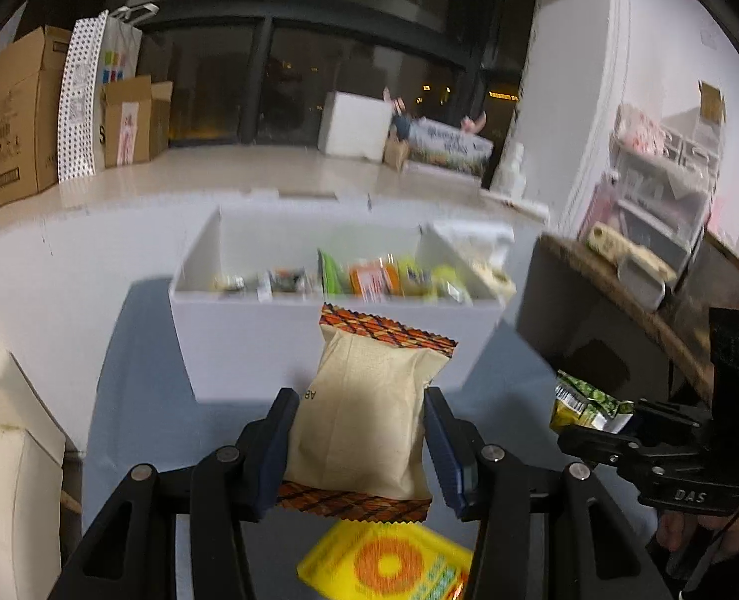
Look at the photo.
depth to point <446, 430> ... 89 millimeters
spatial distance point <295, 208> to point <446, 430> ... 400 millimeters
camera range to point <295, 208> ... 424 millimeters
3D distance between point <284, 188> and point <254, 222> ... 88 millimeters
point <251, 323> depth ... 209 millimeters
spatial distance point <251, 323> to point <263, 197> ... 256 millimeters
